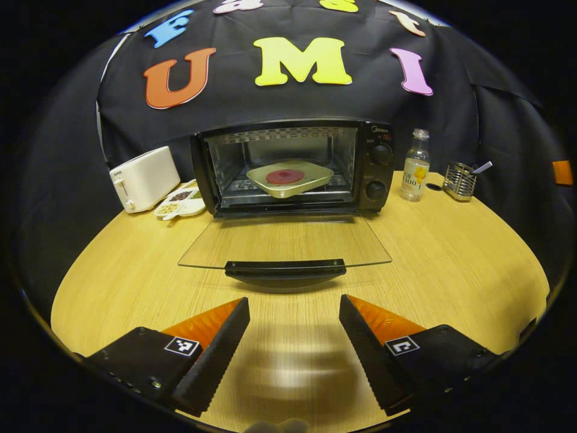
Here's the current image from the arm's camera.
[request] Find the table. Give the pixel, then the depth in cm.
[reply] (454, 252), 22.4 centimeters
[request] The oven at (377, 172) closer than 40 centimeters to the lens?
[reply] Yes.
